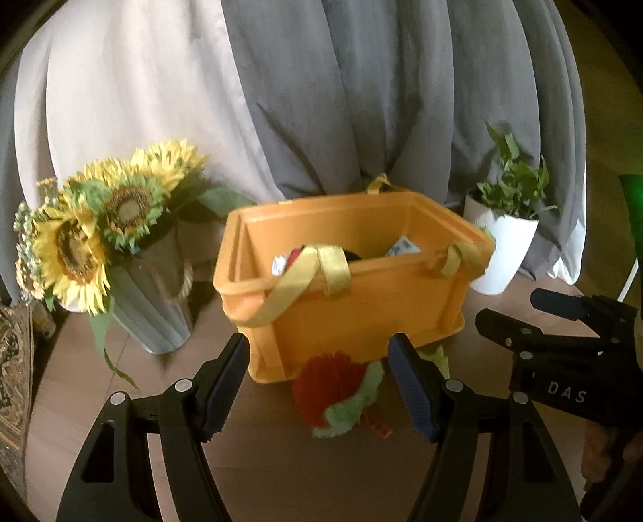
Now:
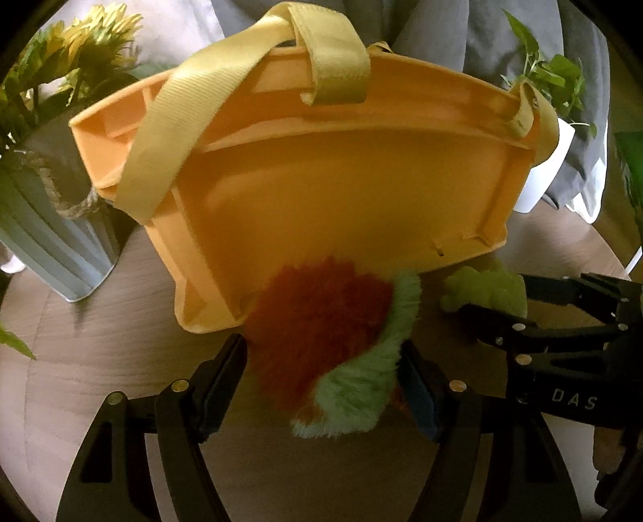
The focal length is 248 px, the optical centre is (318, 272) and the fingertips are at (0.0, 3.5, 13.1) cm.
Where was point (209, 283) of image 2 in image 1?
[275, 359]
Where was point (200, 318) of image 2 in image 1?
[264, 375]
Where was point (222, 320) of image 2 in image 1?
[277, 377]
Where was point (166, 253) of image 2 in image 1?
[253, 341]
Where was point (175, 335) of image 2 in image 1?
[245, 384]
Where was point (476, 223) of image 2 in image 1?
[436, 320]
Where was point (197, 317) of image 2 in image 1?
[262, 375]
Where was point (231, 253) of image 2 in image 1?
[287, 345]
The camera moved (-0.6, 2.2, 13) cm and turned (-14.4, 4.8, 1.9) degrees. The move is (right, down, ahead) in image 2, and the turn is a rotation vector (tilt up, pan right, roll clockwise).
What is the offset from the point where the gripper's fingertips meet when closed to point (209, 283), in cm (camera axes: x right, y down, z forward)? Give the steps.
Match in image 1: (275, 359)
Lens distortion: too large to triangulate
Depth ≈ 11.9 cm
Right of the camera ≈ -5.6 cm
Down from the camera ≈ 0.6 cm
From the fingertips = (right, down, depth) - fingertips = (-5.6, 0.6, 11.9) - (0.0, 3.5, 13.1) = (-5.6, -2.9, -1.2) cm
If I closed now, would that point be between the fingertips? no
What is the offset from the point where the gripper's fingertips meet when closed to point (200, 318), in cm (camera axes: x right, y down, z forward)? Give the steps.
Match in image 1: (264, 375)
Lens distortion: too large to triangulate
Depth ≈ 13.5 cm
Right of the camera ≈ -7.1 cm
Down from the camera ≈ 2.8 cm
From the fingertips = (right, down, depth) - fingertips = (-7.1, 2.8, 13.5) - (0.0, 3.5, 13.1) = (-7.1, -0.7, 0.4) cm
If I closed now, would that point be between the fingertips? no
